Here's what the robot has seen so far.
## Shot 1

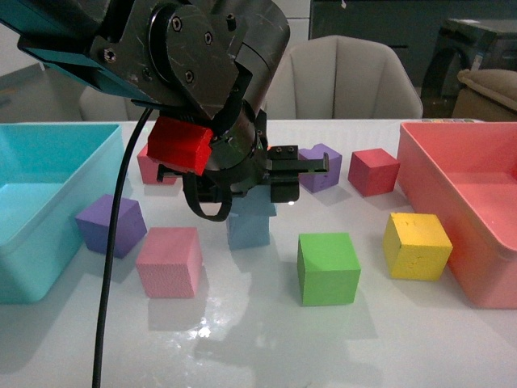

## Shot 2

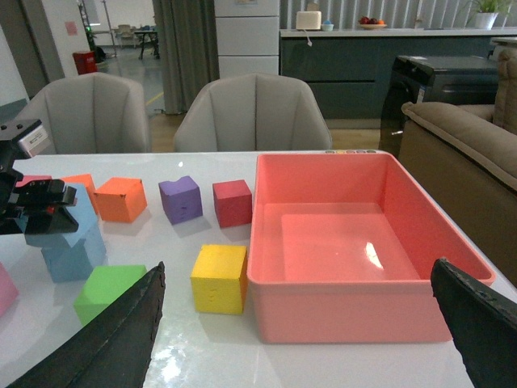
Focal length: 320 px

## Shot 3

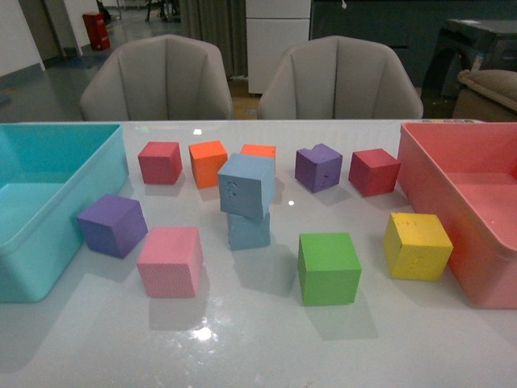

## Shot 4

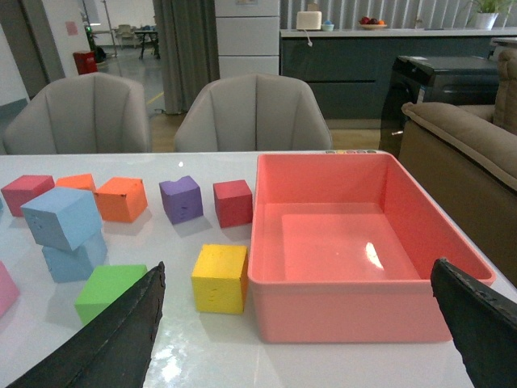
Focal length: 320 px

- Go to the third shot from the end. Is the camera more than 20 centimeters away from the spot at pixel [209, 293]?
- Yes.
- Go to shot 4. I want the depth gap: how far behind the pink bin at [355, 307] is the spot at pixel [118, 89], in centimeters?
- 69.7 centimeters behind.
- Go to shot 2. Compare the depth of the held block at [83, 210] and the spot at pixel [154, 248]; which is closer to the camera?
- The held block at [83, 210] is closer to the camera.
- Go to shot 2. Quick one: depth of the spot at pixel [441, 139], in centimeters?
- Roughly 135.8 centimeters.
